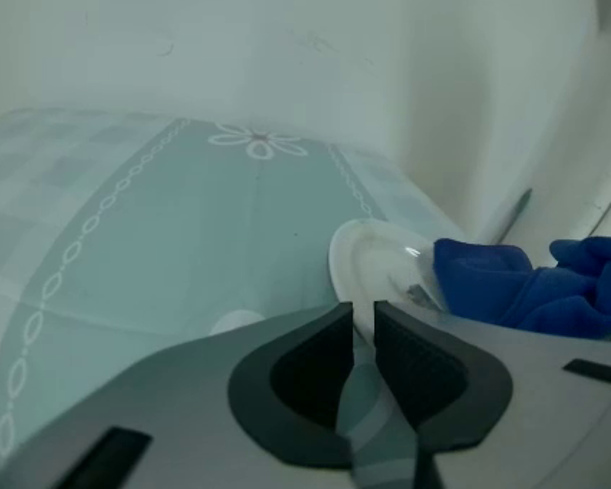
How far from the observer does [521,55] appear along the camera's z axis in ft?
0.763

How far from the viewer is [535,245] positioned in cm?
59.6

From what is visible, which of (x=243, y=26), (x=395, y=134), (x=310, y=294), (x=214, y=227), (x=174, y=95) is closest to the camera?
(x=310, y=294)

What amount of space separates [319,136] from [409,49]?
25.2 cm

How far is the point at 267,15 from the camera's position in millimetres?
228

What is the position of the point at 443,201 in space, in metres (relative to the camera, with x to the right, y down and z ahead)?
(0.418, -0.119, 0.560)

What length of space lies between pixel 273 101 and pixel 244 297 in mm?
336

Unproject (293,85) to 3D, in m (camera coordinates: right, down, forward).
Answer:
(-0.034, -0.267, 0.313)

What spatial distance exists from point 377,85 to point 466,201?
512 mm

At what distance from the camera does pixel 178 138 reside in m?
0.265

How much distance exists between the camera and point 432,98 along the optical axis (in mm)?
337

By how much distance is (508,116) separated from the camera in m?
0.364

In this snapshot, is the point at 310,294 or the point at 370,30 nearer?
the point at 310,294

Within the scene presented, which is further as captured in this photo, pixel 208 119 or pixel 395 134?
pixel 395 134

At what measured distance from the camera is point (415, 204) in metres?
0.286

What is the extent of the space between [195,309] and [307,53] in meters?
0.382

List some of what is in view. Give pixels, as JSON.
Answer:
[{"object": "plate", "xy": [366, 258]}]

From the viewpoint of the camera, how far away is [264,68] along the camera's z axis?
28.9 cm
